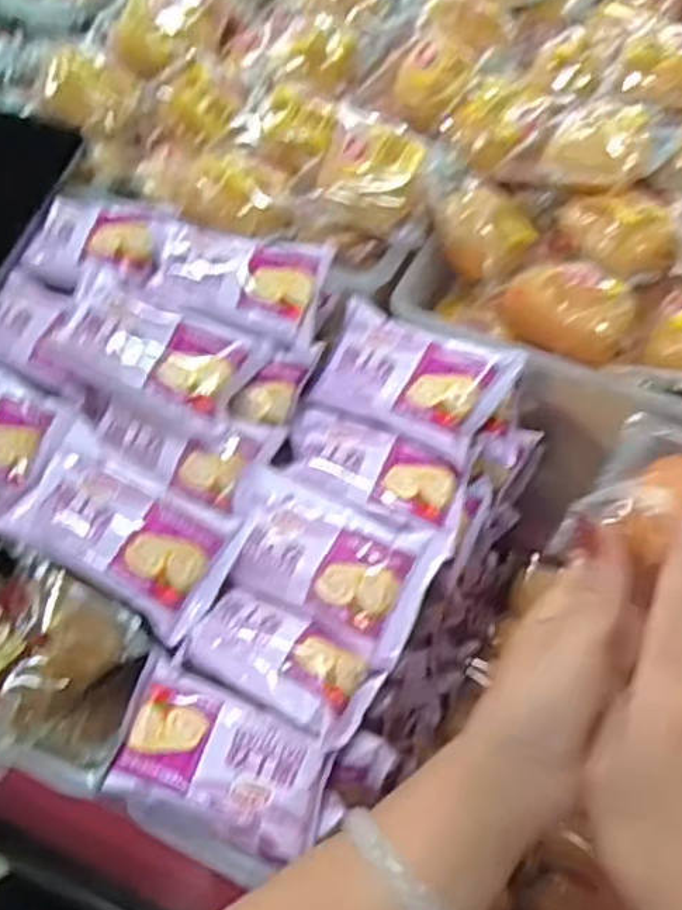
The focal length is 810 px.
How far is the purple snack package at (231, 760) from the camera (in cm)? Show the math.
Edges: (127, 719), (321, 809)
True span ≈ 9.7 cm
Apparent span = √((321 - 127)² + (809 - 719)²) = 214 px
Depth = focal length · true span / apparent span = 810 · 9.7 / 214 = 36.7 cm
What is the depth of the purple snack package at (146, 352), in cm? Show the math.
Edges: (66, 298), (250, 380)
True span ≈ 10.5 cm
Apparent span = √((250 - 66)² + (380 - 298)²) = 201 px
Depth = focal length · true span / apparent span = 810 · 10.5 / 201 = 42.3 cm
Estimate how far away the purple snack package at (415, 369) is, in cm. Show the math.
Edges: (334, 346), (498, 411)
True span ≈ 9.4 cm
Apparent span = √((498 - 334)² + (411 - 346)²) = 176 px
Depth = focal length · true span / apparent span = 810 · 9.4 / 176 = 43.3 cm
